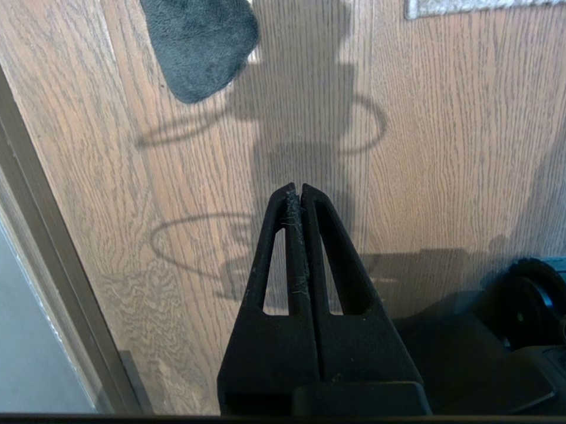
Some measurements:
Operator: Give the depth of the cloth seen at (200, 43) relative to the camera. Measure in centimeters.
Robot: Roughly 33.9 cm.
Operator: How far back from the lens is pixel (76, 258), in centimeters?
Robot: Around 47.8 cm.
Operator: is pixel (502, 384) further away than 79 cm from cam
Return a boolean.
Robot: False
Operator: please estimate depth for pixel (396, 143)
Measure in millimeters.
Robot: Around 431 mm.
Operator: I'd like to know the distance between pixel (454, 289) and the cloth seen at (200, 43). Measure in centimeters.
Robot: ~44.1 cm
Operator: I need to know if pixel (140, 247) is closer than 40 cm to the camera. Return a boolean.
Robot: False
